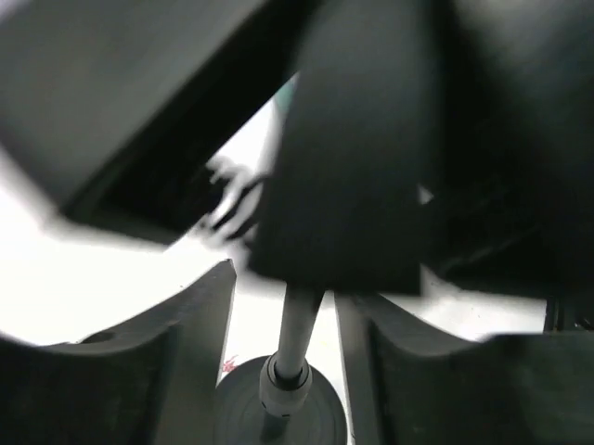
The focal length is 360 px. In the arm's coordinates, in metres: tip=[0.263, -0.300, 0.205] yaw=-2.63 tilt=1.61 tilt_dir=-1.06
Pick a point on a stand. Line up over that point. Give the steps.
Stand: at (275, 400)
Where the gripper would land: (272, 407)
Error right in the image ≈ -0.001 m
Error up in the image ≈ -0.034 m
Image right, in the arm's axes = (cos(yaw), sin(yaw)) = (cos(-2.63), sin(-2.63)) = (-0.872, -0.490)
Image up, in the arm's axes = (-sin(yaw), cos(yaw)) = (0.490, -0.872)
Move = error right · image right + error up · image up = -0.001 · (-0.872, -0.490) + (-0.034) · (0.490, -0.872) = (-0.016, 0.030) m
New position = tip + move = (0.263, -0.300) + (-0.016, 0.030) = (0.247, -0.270) m
Distance to move = √((-0.016)² + 0.030²) = 0.034 m
Lined up before moving (within 0.02 m)? 0.034 ≥ 0.02, so no
